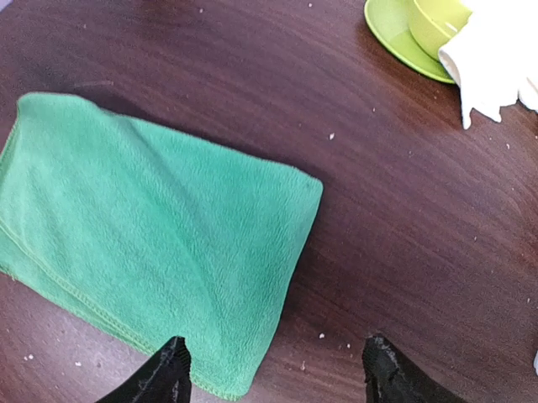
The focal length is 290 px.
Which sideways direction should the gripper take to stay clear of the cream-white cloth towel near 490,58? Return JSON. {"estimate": "left"}
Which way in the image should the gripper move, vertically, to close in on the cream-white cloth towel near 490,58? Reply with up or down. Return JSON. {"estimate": "up"}
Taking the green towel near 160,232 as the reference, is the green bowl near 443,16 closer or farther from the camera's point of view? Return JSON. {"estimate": "farther"}
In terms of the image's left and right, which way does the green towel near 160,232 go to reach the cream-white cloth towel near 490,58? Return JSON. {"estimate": "right"}
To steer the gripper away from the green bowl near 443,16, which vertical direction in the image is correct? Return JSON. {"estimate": "down"}
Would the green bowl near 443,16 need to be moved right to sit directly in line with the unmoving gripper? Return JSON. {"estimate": false}
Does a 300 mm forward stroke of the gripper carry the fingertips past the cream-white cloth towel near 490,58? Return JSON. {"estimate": true}
